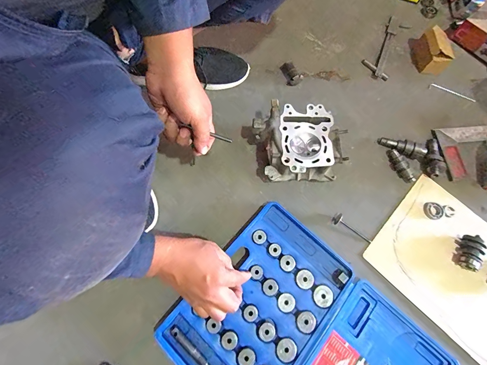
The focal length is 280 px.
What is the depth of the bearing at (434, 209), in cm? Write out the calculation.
Opposite edges: (422, 210), (444, 210)
Real size ≈ 4.2 cm
Size in the image = 444 - 422 = 22 px
Depth = focal length * real size / size in the image = 280 * 4.2 / 22 = 53.5 cm
